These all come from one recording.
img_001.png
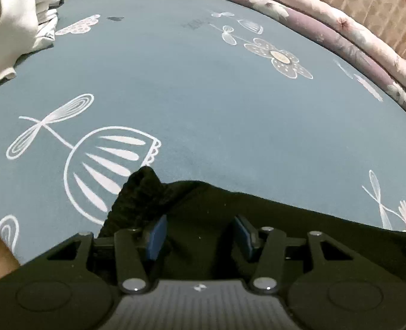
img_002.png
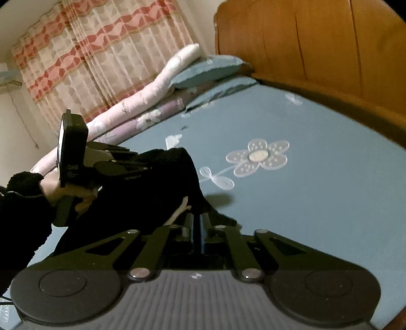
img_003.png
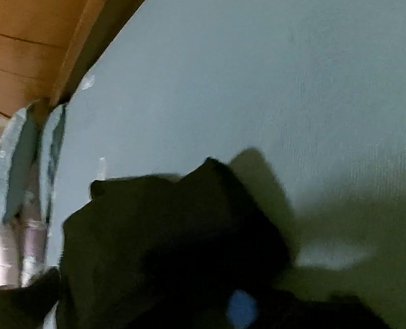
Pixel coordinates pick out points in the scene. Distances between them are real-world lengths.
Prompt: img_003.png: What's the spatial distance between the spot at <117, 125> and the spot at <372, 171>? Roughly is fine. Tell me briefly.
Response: It's about 36 centimeters.

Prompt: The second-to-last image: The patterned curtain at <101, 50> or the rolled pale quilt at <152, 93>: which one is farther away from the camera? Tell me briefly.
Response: That's the patterned curtain.

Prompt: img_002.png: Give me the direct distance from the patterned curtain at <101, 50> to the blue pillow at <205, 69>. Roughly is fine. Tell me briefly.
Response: They're about 185 centimeters apart.

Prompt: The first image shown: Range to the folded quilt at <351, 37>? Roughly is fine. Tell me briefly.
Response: It's about 72 centimeters away.

